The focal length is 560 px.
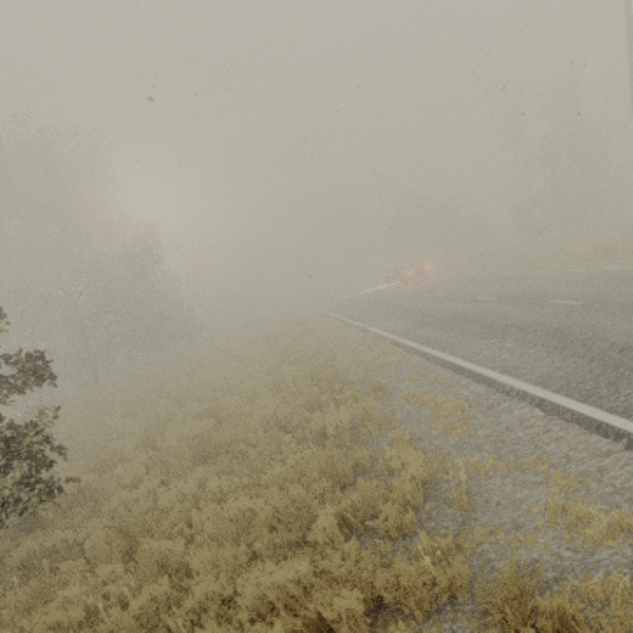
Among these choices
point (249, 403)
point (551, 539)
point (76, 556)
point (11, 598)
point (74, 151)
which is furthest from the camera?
point (74, 151)

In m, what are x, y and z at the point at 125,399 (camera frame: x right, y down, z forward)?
(-7.81, 3.51, 23.23)

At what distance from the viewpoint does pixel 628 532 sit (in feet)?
15.4

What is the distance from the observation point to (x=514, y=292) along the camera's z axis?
18115 millimetres

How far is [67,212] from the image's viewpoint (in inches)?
1179

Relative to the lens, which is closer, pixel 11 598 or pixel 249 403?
pixel 11 598

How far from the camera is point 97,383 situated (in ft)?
112

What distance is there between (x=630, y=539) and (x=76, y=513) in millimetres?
8848

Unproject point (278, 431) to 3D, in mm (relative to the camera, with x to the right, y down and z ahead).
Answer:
(-741, 2367, 11273)

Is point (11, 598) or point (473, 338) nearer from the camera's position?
point (11, 598)

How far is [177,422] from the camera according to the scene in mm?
15223

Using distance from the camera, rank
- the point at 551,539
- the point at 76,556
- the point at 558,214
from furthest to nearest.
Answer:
1. the point at 558,214
2. the point at 76,556
3. the point at 551,539

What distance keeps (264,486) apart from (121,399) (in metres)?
16.5

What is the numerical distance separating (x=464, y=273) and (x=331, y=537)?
27338mm

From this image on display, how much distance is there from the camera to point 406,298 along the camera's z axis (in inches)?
1064

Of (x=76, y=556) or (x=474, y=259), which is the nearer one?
(x=76, y=556)

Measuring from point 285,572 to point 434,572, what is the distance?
1412 millimetres

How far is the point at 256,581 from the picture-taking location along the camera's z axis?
5.16 metres

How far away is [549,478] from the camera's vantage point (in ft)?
19.6

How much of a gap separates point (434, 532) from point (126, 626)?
3.29m

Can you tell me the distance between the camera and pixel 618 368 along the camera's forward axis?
27.0 feet
